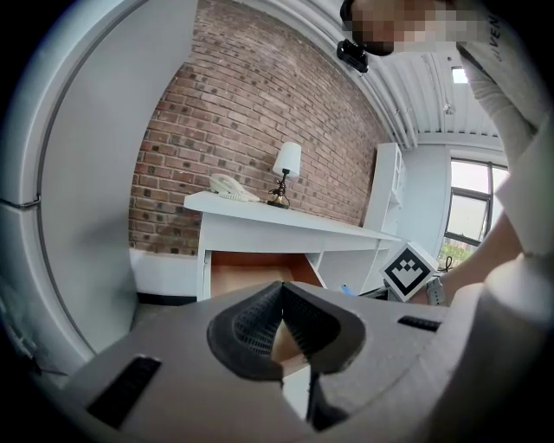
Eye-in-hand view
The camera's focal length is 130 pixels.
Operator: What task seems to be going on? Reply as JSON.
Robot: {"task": "opening or closing a desk drawer with a gripper"}
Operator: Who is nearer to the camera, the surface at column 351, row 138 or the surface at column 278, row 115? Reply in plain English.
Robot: The surface at column 278, row 115, I think.
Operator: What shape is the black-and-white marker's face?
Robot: Square
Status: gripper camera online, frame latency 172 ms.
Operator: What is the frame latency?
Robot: 172 ms
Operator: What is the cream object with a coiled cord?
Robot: It is a corded desk telephone.
